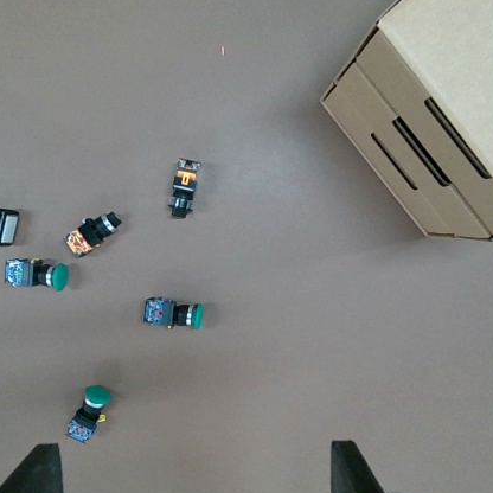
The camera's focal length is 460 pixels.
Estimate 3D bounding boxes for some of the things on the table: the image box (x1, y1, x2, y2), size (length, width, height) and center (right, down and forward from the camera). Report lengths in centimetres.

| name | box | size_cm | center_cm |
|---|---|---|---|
| small toy figure | [168, 159, 201, 218] | [7.5, 3.1, 3.7] | [-8.3, -7.8, 62.7] |
| small toy figure | [5, 258, 69, 292] | [8.4, 4.0, 3.3] | [-28.9, 3.6, 62.7] |
| small toy figure | [143, 296, 204, 329] | [8.0, 3.9, 3.0] | [-10.1, 9.2, 64.0] |

